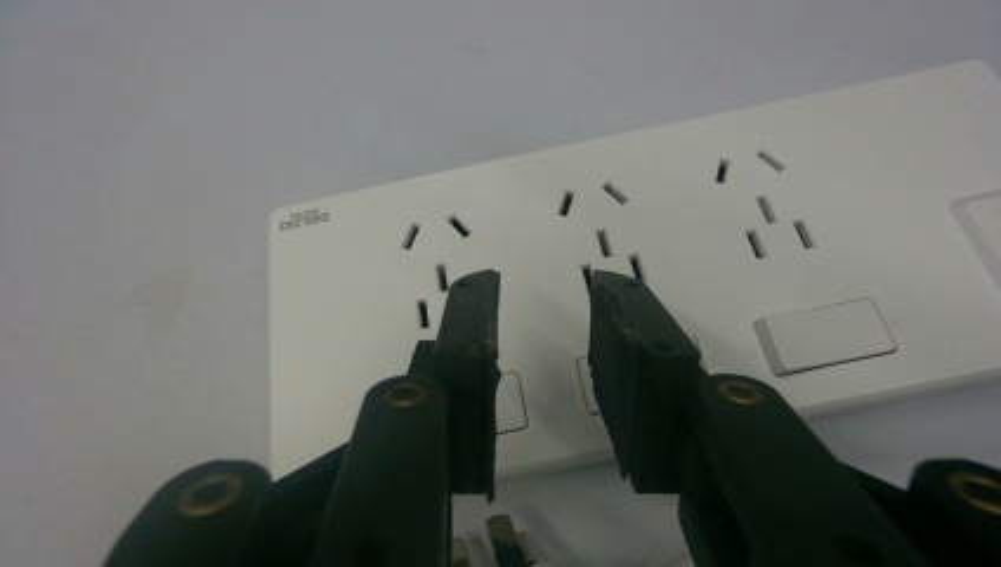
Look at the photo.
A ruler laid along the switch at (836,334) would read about 3 cm.
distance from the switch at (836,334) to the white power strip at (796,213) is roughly 3 cm
